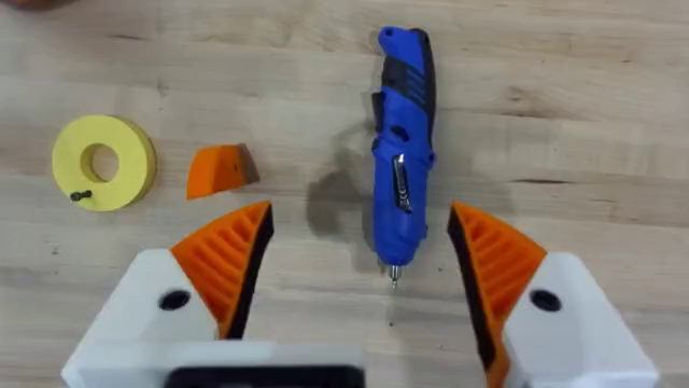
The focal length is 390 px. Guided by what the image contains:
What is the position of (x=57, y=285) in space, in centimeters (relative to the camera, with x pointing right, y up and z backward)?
(-28.9, -9.6, -38.9)

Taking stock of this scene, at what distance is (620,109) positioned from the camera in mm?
362

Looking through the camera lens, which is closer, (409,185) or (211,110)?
(409,185)

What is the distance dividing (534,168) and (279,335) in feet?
0.96

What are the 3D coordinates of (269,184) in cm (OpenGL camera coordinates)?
(-7.6, 0.3, -37.6)

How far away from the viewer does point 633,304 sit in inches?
14.92

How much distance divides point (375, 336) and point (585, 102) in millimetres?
297

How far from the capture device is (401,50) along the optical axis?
32.8 cm

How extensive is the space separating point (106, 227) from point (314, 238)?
204 millimetres

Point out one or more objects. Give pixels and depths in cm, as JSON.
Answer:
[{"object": "blue screwdriver", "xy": [404, 146], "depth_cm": 32.9}, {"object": "yellow disc", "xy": [103, 162], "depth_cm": 37.5}, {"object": "small dark screw", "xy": [81, 194], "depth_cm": 35.3}]

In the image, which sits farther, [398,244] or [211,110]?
[211,110]

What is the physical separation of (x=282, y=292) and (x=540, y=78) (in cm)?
31.6

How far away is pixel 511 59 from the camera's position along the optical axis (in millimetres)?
360

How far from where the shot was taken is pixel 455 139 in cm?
36.8

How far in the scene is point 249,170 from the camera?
37.5 cm

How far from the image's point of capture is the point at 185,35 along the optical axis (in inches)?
14.34

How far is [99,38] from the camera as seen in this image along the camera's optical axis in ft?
1.20
